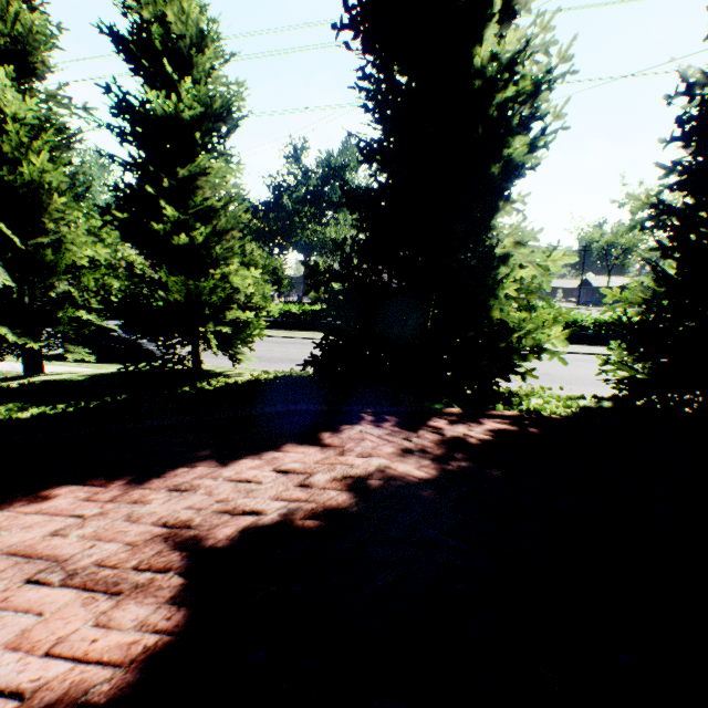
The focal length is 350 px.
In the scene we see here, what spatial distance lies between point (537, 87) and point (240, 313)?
7.16 metres

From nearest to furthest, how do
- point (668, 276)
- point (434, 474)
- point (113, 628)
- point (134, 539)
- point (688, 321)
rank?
point (113, 628), point (134, 539), point (434, 474), point (668, 276), point (688, 321)

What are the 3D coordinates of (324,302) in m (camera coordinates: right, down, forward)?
(-0.64, -1.13, 7.75)

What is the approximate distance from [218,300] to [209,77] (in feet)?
16.0

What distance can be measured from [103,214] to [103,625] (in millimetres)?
8543

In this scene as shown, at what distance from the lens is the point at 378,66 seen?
267 inches

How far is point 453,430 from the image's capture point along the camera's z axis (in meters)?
4.46

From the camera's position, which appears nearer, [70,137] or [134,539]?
[134,539]

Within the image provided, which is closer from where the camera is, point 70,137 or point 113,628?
point 113,628

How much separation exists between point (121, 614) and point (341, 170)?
85542 millimetres

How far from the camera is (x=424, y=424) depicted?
4.58 metres

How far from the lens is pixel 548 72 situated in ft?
18.5

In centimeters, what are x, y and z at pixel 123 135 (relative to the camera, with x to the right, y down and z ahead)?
(-494, -468, 759)

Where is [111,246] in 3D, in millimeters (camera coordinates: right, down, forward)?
(-7379, -3278, 10758)

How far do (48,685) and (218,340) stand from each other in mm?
7079

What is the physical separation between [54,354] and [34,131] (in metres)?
10.7

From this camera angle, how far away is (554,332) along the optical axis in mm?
5871

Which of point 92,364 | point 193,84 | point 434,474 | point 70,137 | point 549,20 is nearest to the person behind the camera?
point 434,474

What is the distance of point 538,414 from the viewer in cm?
505

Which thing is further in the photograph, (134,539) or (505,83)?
(505,83)

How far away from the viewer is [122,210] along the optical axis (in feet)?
23.0

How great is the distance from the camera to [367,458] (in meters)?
3.44

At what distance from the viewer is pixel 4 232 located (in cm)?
900
